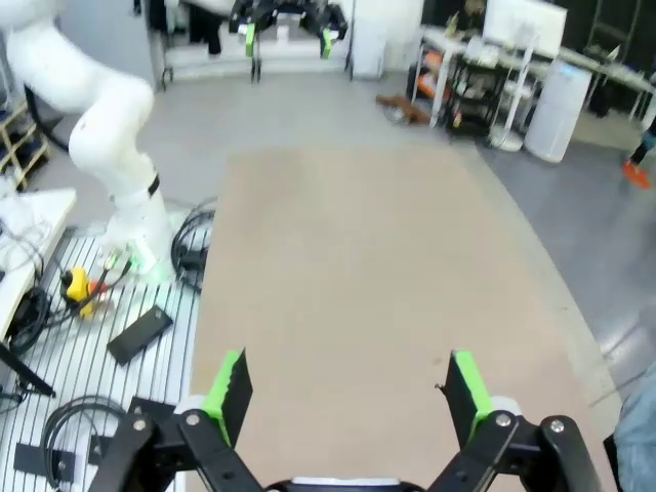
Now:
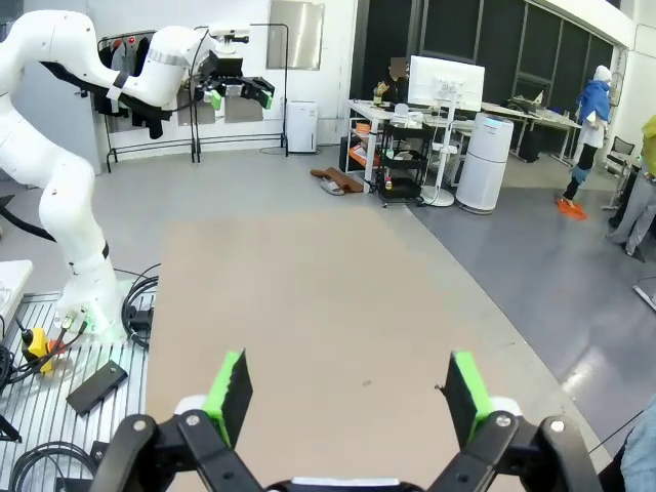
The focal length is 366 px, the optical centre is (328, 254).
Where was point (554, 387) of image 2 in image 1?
[598, 362]
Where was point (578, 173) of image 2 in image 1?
[648, 139]
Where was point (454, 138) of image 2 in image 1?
[528, 82]
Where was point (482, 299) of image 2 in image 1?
[541, 256]
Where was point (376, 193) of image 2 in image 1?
[443, 127]
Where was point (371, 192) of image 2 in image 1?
[438, 125]
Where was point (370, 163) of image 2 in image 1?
[439, 96]
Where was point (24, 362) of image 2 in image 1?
[62, 305]
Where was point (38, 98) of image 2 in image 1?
[88, 19]
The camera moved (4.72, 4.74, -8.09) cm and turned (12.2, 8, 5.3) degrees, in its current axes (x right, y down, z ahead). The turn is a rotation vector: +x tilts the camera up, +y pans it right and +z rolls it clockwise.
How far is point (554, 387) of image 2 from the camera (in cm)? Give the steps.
Same point in image 1: (598, 362)
Lens distortion: too large to triangulate
Depth ~ 154.2 cm
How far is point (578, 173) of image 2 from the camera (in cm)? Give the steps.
Same point in image 1: (648, 139)
Lens distortion: too large to triangulate
Depth ~ 322.8 cm
